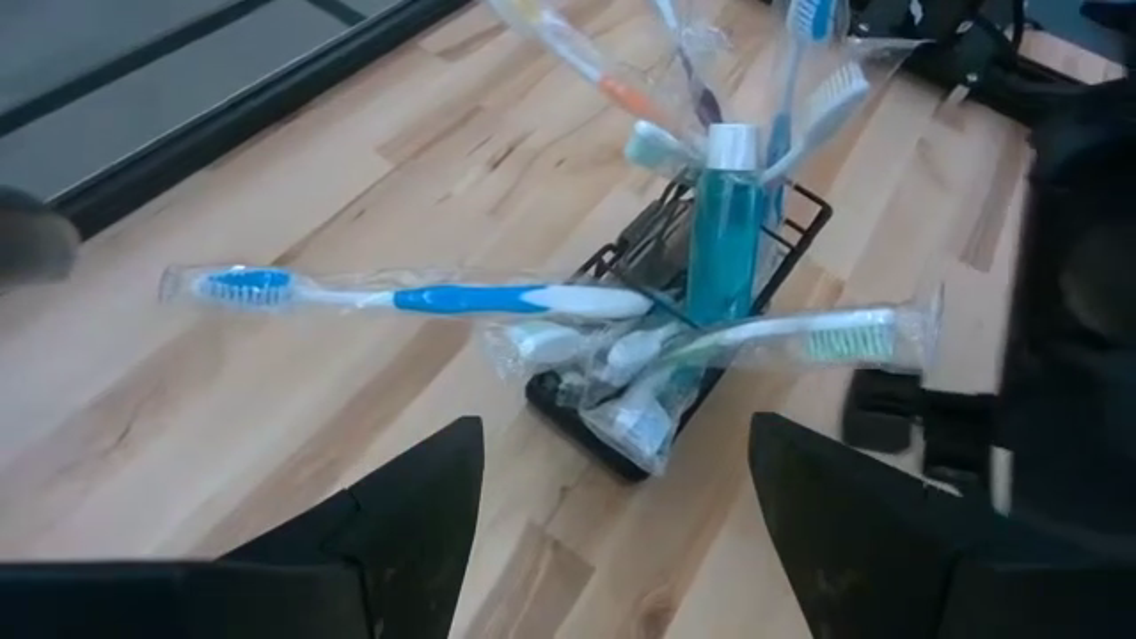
By my estimate, the blue toothbrush near 231,286 is 187mm from the camera.
A gripper closing on the white cap near 732,144 needs an opening of about 22mm.
The direct distance between the blue toothbrush near 231,286 and the white cap near 732,144 works out to 209mm.
